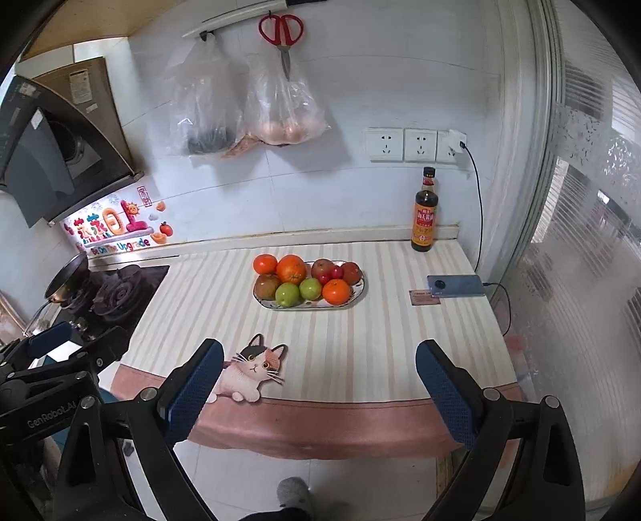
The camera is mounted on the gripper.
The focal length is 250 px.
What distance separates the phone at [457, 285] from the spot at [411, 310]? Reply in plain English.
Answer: Roughly 15.1 centimeters in a straight line.
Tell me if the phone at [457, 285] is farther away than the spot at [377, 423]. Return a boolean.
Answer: true
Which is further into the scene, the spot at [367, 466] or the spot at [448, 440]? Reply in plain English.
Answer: The spot at [367, 466] is further away.
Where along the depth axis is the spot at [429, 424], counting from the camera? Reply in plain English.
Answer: About 34.7 centimeters from the camera.
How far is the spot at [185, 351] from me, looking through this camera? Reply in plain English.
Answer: It's 52.1 centimeters away.
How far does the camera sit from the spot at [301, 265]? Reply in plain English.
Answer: Roughly 59.7 centimeters.
